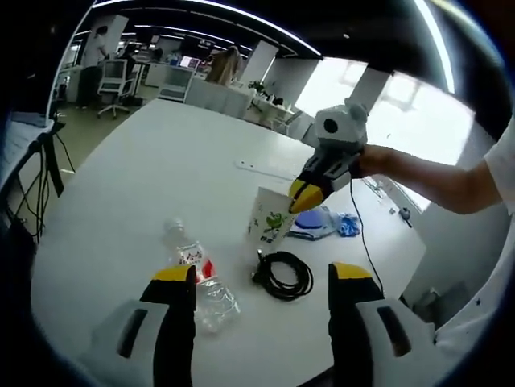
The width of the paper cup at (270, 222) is 5.7 centimetres.
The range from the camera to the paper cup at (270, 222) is 23.5 centimetres.
